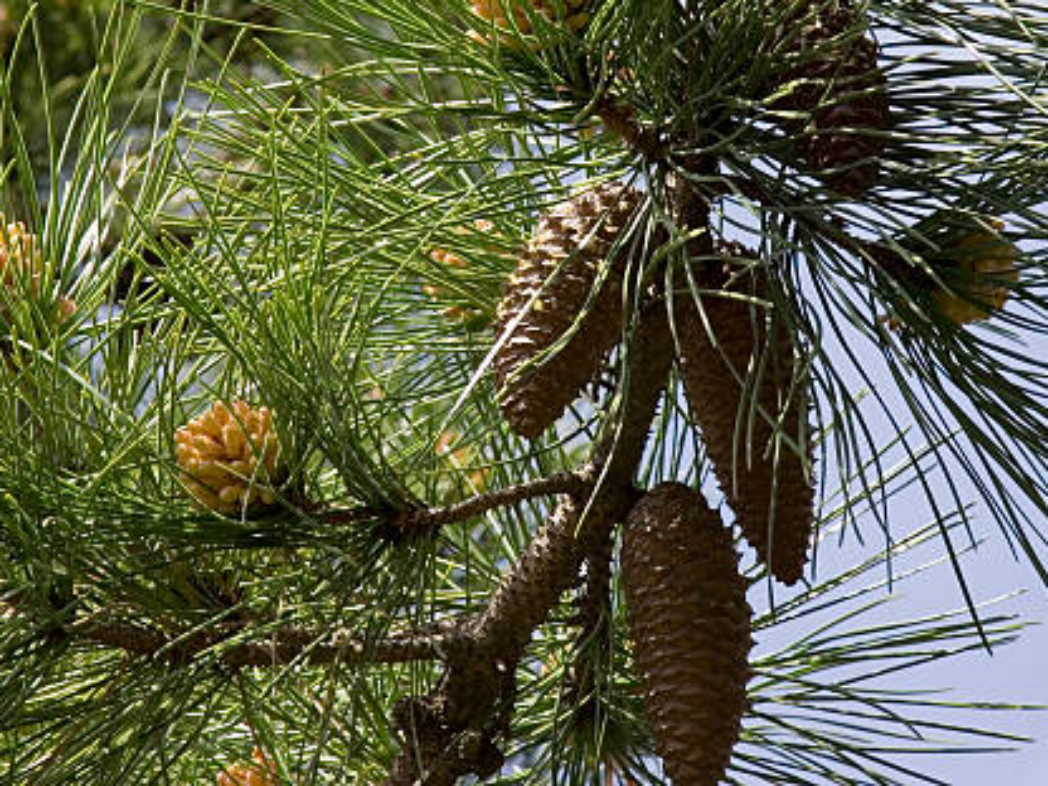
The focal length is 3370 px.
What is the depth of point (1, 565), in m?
0.98
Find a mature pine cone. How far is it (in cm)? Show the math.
Position in the image: (749, 404)
Opposite edges: (711, 255), (789, 583)
Span in the image = √((789 - 711)² + (583 - 255)²) = 337 px
Physical span ≈ 9.6 cm
Distance from the camera = focal length · physical span / span in the image = 3370 · 9.6 / 337 = 96.0 cm
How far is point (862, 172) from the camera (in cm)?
97.7
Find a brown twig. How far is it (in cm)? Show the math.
Position in the image: (263, 648)
Opposite edges: (66, 633), (449, 648)
Span in the image = √((449 - 66)² + (648 - 633)²) = 383 px
Physical span ≈ 11.7 cm
Distance from the camera = focal length · physical span / span in the image = 3370 · 11.7 / 383 = 102.9 cm
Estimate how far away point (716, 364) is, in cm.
96.9
